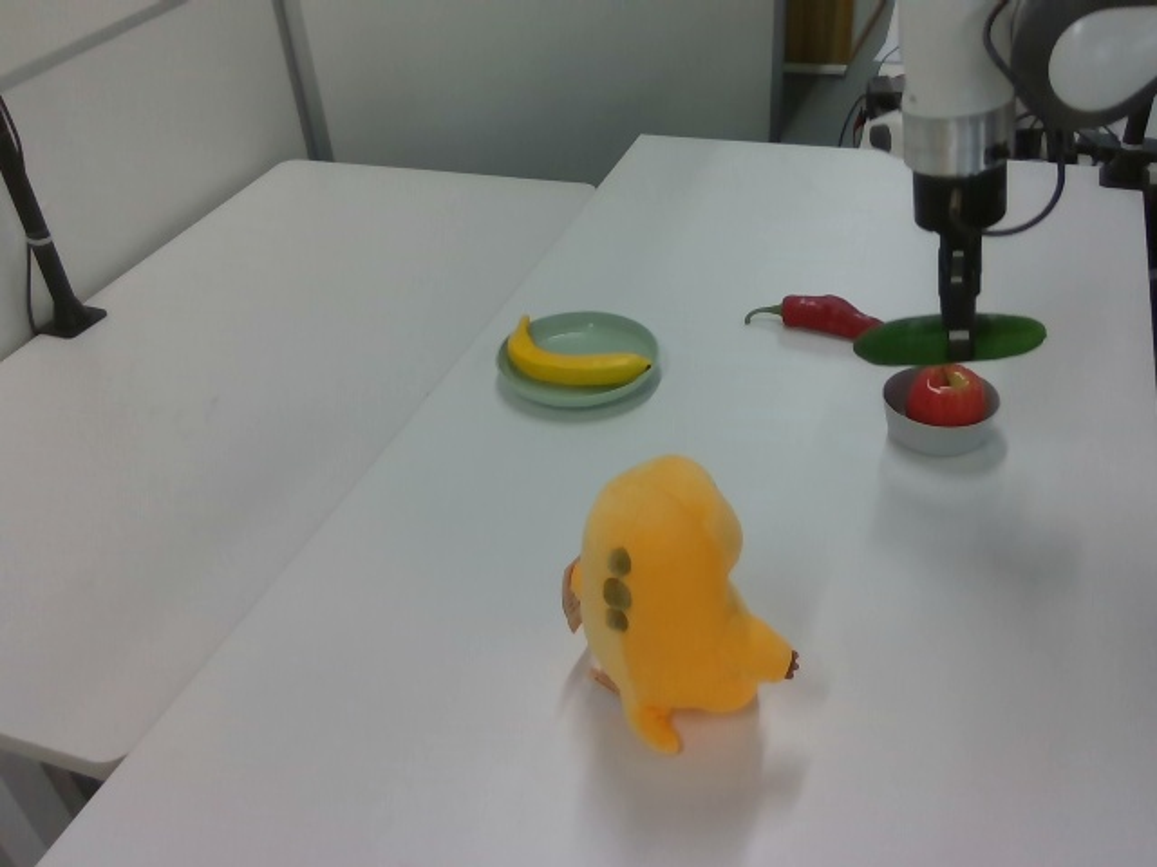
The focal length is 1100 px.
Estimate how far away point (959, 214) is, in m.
0.912
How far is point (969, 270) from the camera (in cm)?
94.2
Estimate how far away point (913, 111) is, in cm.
88.4
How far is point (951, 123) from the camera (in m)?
0.866
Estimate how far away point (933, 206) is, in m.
0.919
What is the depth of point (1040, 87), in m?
0.763
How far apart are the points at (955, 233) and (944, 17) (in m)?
0.179
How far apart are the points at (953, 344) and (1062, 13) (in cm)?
31.5
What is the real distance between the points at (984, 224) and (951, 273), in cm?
4.8
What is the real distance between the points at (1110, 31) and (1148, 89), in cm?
5.2
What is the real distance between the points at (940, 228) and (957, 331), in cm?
10.0
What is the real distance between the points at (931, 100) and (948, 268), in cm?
14.6
